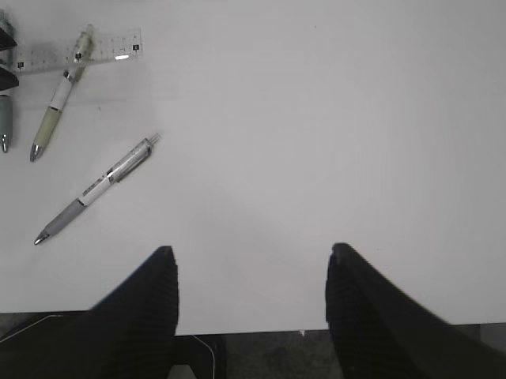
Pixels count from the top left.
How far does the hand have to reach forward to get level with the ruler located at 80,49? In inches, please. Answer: 12.6 in in the pointing direction.
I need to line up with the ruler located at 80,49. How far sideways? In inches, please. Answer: About 6.6 in left.
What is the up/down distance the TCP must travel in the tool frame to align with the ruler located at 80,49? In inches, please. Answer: 1.0 in up in the tool frame.
